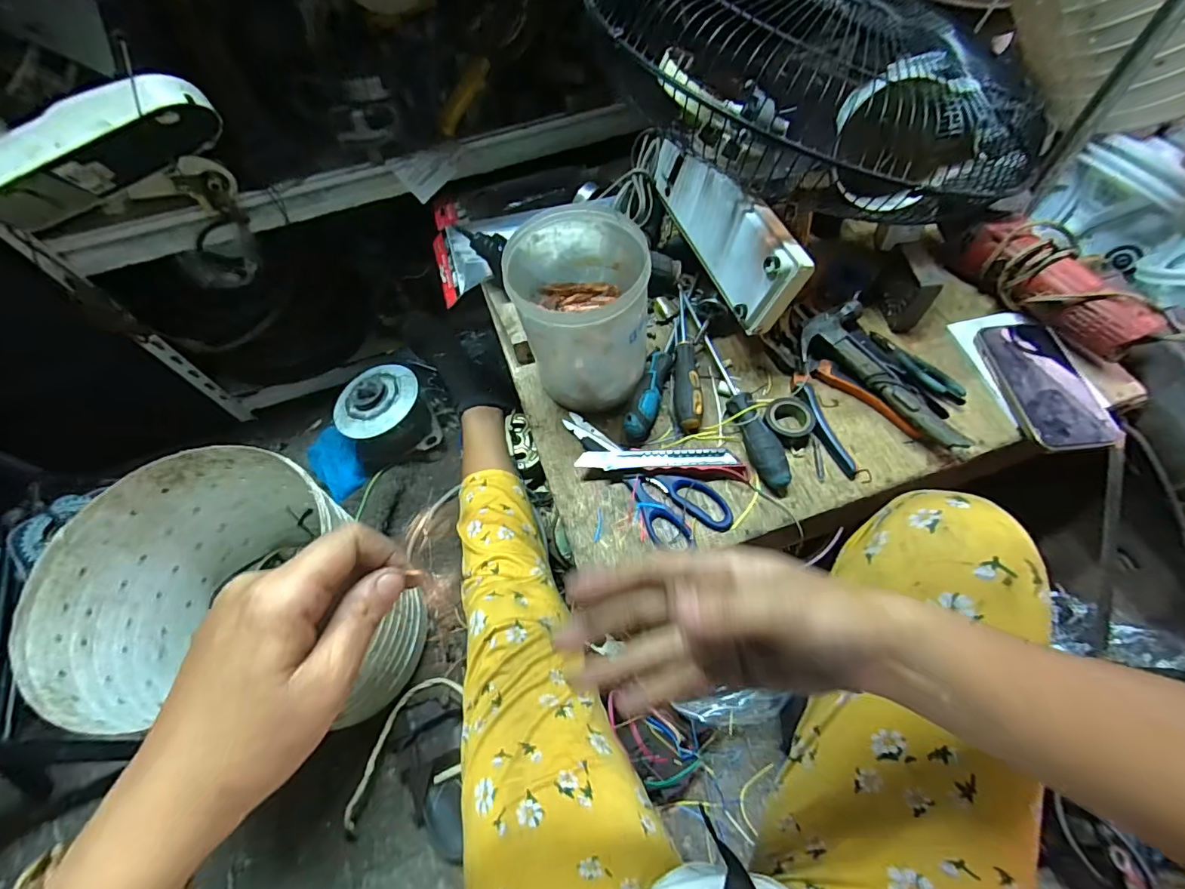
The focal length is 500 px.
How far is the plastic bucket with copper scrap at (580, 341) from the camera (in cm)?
53.3
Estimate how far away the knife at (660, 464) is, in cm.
53.9
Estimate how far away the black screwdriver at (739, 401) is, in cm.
57.5
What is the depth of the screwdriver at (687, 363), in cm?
60.0
